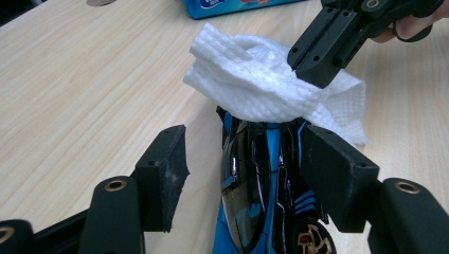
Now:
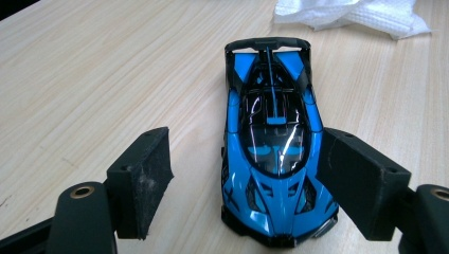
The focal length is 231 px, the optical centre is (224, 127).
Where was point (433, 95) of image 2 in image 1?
[416, 131]
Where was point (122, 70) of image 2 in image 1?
[92, 114]
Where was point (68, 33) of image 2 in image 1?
[30, 69]
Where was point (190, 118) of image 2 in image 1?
hidden
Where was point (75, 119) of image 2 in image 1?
[40, 177]
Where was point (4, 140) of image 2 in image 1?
out of view
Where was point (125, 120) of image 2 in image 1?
[97, 176]
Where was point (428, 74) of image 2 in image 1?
[408, 107]
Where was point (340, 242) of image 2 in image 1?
out of view
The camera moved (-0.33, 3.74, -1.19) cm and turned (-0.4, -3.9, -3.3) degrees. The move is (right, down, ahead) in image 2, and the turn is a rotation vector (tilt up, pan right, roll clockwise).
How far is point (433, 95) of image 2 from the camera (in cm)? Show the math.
Same point in image 1: (416, 131)
Lens distortion: small
With the camera's turn undone = (416, 131) rotated by (0.4, 3.9, 3.3) degrees = (444, 142)
Parallax in y = 142 - 95 = 47 px
Pixels from centre = 142 - 127 = 15 px
Depth = (focal length × move down - pixels from centre × move ahead) / parallax = (231 × 3.74 - 15 × (-1.19)) / 47 = (863.94 - (-17.85)) / 47 = 881.79 / 47 = 18.8 cm
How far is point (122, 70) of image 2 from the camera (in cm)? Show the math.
Same point in image 1: (92, 114)
Lens distortion: small
With the camera's turn undone = (92, 114) rotated by (0.4, 3.9, 3.3) degrees = (113, 106)
Parallax in y = 106 - 70 = 36 px
Pixels from centre = 106 - 127 = -21 px
Depth = (focal length × move down - pixels from centre × move ahead) / parallax = (231 × 3.74 - (-21) × (-1.19)) / 36 = (863.94 - 24.99) / 36 = 838.95 / 36 = 23.3 cm
